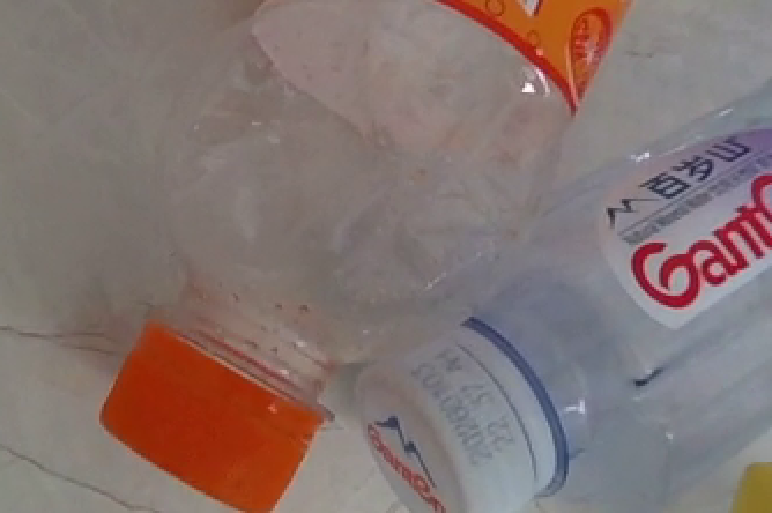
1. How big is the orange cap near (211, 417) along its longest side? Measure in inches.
About 1.1 inches.
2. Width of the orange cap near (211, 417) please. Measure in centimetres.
About 1.6 centimetres.
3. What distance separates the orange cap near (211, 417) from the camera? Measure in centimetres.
About 12.3 centimetres.
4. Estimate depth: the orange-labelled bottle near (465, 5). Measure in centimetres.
About 12.1 centimetres.
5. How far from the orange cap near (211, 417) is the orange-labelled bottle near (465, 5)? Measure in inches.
About 2.6 inches.
